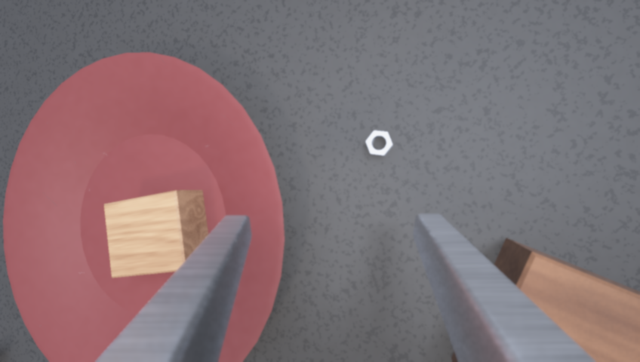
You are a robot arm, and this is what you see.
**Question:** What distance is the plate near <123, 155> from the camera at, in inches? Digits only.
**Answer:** 6.7

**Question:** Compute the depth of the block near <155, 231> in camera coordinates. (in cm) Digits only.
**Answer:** 14.0

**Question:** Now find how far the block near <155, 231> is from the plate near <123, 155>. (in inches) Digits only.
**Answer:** 2.3

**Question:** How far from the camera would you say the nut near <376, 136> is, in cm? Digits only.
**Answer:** 13.2

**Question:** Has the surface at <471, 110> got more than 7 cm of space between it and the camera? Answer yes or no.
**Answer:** yes

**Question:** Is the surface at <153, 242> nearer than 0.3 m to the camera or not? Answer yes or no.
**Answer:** yes

